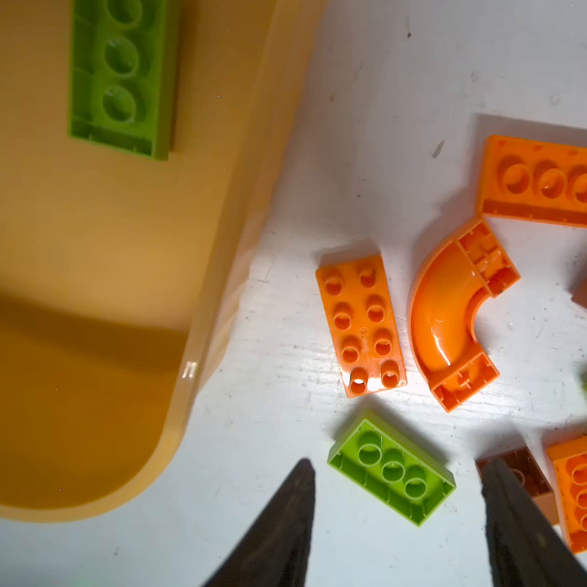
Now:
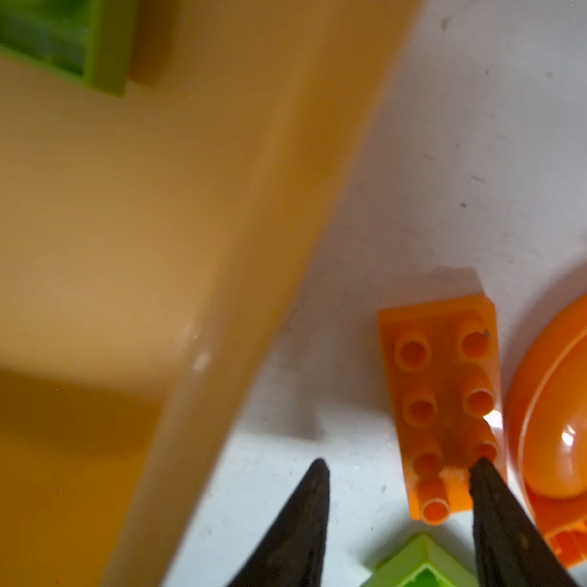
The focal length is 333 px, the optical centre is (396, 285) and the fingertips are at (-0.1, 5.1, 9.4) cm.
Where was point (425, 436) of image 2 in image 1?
[346, 338]
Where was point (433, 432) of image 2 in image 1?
[351, 335]
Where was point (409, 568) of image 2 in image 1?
[355, 425]
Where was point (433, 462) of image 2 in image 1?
[353, 354]
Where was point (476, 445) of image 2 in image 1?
[378, 338]
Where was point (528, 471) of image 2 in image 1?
[418, 355]
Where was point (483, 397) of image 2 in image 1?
[377, 311]
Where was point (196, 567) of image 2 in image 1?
[225, 447]
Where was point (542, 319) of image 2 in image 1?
[417, 260]
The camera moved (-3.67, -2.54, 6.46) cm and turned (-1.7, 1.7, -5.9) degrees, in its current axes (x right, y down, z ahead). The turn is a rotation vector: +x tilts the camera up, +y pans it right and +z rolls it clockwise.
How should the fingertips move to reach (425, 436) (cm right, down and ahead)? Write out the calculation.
Match in image 1: (346, 338)
Lens distortion: small
Corrected for the turn = (346, 338) rotated by (1.7, -1.7, 5.9) degrees = (331, 322)
Shift in y = 322 - 436 = -114 px
Pixels from centre = 322 - 285 = 37 px
Depth = (focal length * move down - pixels from centre * move ahead) / shift = (333 * (-2.54) - 37 * 6.46) / (-114) = (-845.82 - 239.02) / (-114) = -1084.84 / (-114) = 9.5 cm
Right of the camera: about 0.8 cm
Down from the camera: about 4.0 cm
Offset = (right, down, depth) - fingertips = (0.8, 4.0, 9.5) - (-0.1, 5.1, 9.4) = (0.9, -1.1, 0.1) cm
Between the fingers? maybe
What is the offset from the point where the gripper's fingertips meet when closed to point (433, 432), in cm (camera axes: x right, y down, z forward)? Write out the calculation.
Match in image 1: (351, 335)
Lens distortion: small
Corrected for the turn = (351, 335) rotated by (1.7, -1.7, 5.9) degrees = (337, 320)
Shift in y = 320 - 432 = -112 px
Pixels from centre = 320 - 285 = 35 px
Depth = (focal length * move down - pixels from centre * move ahead) / shift = (333 * (-2.54) - 35 * 6.46) / (-112) = (-845.82 - 226.1) / (-112) = -1071.92 / (-112) = 9.6 cm
Right of the camera: about 1.1 cm
Down from the camera: about 3.9 cm
Offset = (right, down, depth) - fingertips = (1.1, 3.9, 9.6) - (-0.1, 5.1, 9.4) = (1.2, -1.2, 0.2) cm
Between the fingers? maybe
